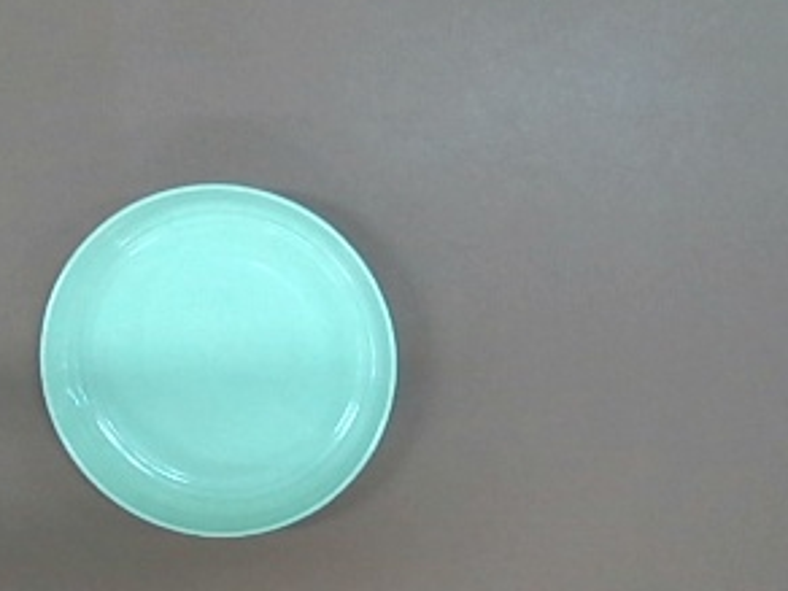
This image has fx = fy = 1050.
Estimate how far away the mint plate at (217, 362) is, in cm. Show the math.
True size ≈ 19.8 cm
Edges: (91, 234), (343, 486)
Apparent size = √((343 - 91)² + (486 - 234)²) = 356 px
Depth = focal length × true size / apparent size = 1050 × 19.8 / 356 = 58.4 cm
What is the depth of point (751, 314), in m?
0.595
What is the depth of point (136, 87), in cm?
57.9
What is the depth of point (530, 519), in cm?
61.9
